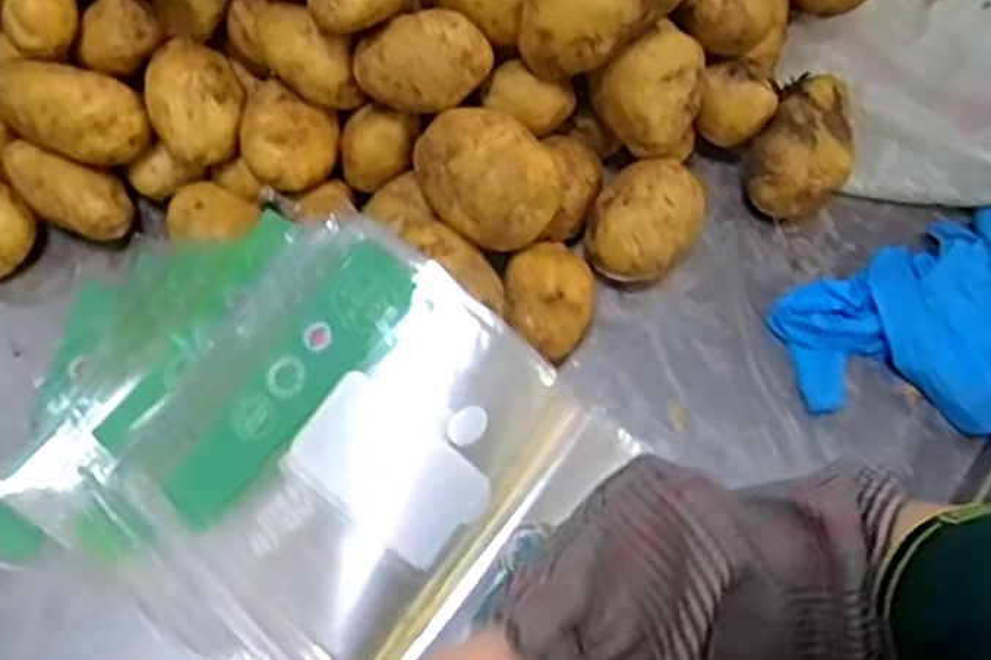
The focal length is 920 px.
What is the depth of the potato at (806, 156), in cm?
62.4
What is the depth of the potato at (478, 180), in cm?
55.5
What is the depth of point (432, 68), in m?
0.533
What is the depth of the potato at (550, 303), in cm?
57.9
